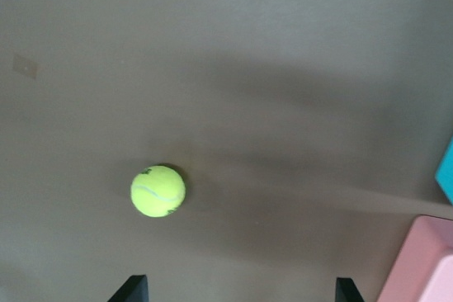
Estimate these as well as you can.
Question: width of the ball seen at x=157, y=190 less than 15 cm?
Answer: Yep

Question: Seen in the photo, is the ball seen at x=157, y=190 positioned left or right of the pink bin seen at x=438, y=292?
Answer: Left

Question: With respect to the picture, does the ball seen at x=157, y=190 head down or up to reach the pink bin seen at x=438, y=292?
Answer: Down

